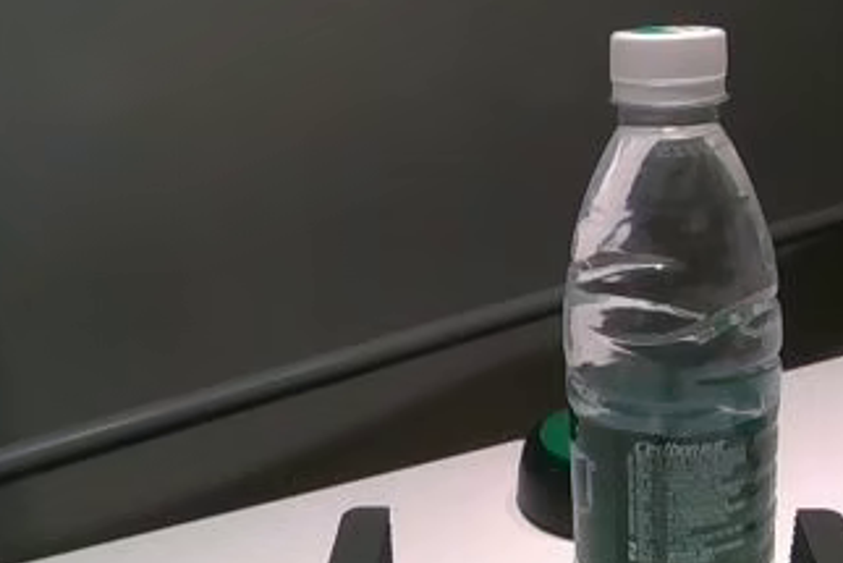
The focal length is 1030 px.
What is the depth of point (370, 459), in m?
1.024
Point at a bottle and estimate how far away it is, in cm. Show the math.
Position in the image: (671, 289)
Endpoints: (569, 384), (778, 384)
Size in the image = 778 - 569 = 209 px
True size: about 6.2 cm
Depth = focal length * true size / size in the image = 1030 * 6.2 / 209 = 30.6 cm
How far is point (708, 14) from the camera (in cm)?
113.7
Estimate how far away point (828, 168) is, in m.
1.309
